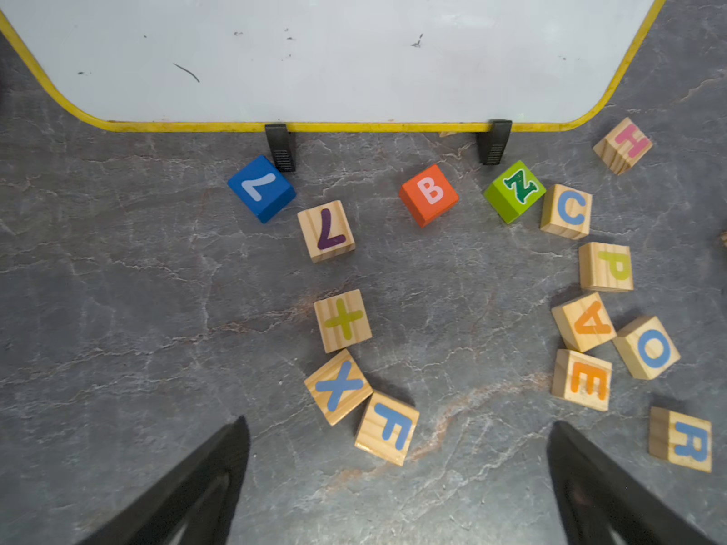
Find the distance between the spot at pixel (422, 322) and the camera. 205mm.
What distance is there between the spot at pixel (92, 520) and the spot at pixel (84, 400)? 60mm.
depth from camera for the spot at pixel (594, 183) 230mm.
